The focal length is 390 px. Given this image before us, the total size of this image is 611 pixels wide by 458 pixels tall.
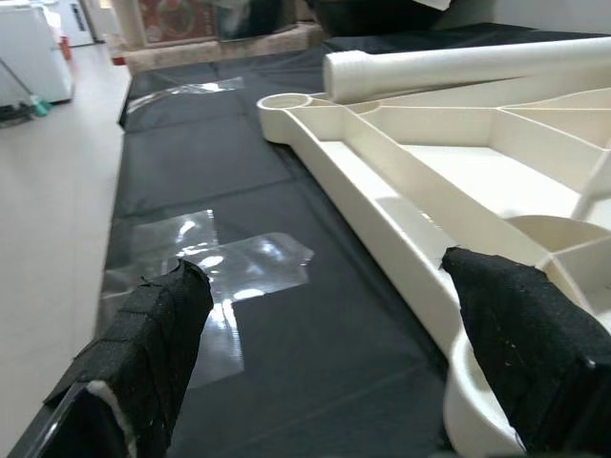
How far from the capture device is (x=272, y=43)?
1.09 m

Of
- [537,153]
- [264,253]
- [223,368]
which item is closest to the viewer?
[223,368]

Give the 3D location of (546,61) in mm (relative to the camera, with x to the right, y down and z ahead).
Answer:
(263, -182, 413)

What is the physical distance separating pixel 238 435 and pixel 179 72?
0.73m

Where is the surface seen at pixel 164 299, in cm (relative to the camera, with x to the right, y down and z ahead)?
(-2.8, 1.4, 7.9)

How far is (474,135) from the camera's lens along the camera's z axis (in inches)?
14.17

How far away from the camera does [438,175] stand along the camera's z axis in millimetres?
246

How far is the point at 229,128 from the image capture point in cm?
46.7

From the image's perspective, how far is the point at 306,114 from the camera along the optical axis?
1.288 ft

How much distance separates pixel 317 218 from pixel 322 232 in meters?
0.02

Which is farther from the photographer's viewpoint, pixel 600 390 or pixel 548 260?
pixel 548 260

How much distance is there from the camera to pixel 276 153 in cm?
39.6

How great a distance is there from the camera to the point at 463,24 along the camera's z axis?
3.051ft

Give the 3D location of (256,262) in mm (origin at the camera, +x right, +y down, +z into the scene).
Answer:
(-31, 22, 254)

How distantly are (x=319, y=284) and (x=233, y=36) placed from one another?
39.45 inches

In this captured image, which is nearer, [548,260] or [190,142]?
[548,260]

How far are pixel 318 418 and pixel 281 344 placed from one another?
4.4 centimetres

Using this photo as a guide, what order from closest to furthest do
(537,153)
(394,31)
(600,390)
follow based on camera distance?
1. (600,390)
2. (537,153)
3. (394,31)

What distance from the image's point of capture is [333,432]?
15.9 cm

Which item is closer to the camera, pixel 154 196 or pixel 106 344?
pixel 106 344

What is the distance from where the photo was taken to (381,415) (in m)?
0.16

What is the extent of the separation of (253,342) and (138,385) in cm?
13.9

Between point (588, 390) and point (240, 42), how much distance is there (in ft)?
3.78
